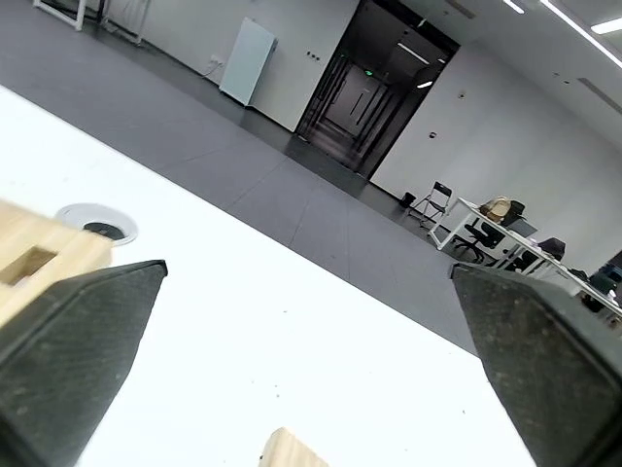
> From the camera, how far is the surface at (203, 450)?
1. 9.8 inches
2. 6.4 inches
2
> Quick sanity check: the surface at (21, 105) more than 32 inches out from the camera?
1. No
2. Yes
1
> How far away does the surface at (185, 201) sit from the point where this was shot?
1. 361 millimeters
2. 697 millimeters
1
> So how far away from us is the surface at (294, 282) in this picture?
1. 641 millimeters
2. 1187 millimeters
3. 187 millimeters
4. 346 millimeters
4
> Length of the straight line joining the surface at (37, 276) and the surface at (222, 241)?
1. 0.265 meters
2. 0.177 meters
2
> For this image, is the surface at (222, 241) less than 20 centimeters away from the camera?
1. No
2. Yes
1
